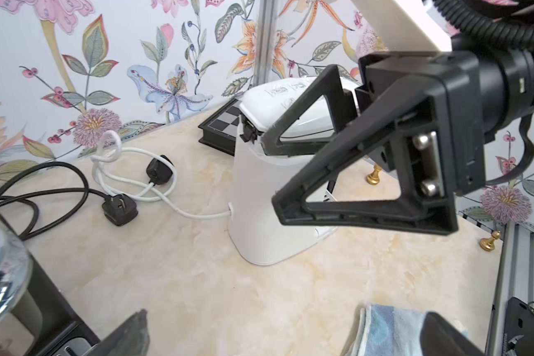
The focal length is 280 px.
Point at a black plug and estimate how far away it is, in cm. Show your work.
Position in the image: (120, 210)
Edges: (114, 195), (125, 223)
Span in the image = √((125 - 114)² + (223 - 195)²) = 30 px
Actual span ≈ 4.6 cm
Distance = focal length × actual span / span in the image = 280 × 4.6 / 30 = 42.9 cm
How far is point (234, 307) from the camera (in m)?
0.38
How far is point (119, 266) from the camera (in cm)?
39.3
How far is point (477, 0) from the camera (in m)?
0.16
